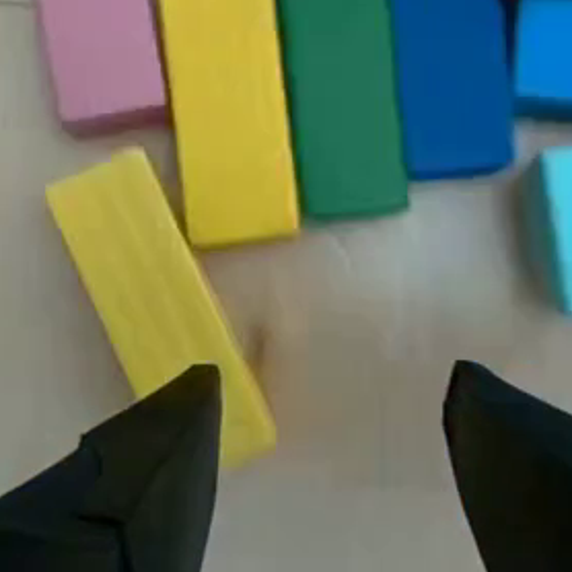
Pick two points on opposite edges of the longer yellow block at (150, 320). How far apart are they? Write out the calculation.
True span ≈ 2.4 cm
Edge pixels: (111, 340), (211, 291)
Span in the image = √((211 − 111)² + (340 − 291)²) = 111 px
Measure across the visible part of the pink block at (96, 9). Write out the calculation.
True span ≈ 2.4 cm
Edge pixels: (42, 20), (150, 0)
Span in the image = √((150 − 42)² + (20 − 0)²) = 110 px
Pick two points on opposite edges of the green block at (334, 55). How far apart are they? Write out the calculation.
True span ≈ 2.4 cm
Edge pixels: (284, 61), (391, 50)
Span in the image = √((391 − 284)² + (61 − 50)²) = 108 px
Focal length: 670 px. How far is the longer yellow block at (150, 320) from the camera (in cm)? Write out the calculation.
Depth = focal length × true span ÷ span in the image = 670 × 2.4 ÷ 111 = 14.5 cm
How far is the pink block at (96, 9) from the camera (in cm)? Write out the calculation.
Depth = focal length × true span ÷ span in the image = 670 × 2.4 ÷ 110 = 14.6 cm
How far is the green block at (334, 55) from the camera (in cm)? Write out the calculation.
Depth = focal length × true span ÷ span in the image = 670 × 2.4 ÷ 108 = 14.9 cm
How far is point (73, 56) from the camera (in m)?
0.148
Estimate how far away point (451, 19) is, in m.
0.148
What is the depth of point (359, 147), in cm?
14.7
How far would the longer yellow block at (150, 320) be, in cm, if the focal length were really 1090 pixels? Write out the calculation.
Depth = focal length × true span ÷ span in the image = 1090 × 2.4 ÷ 111 = 23.6 cm
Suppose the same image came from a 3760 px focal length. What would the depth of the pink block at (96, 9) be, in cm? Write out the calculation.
Depth = focal length × true span ÷ span in the image = 3760 × 2.4 ÷ 110 = 82.0 cm
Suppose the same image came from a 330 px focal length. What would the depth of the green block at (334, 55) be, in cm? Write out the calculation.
Depth = focal length × true span ÷ span in the image = 330 × 2.4 ÷ 108 = 7.3 cm
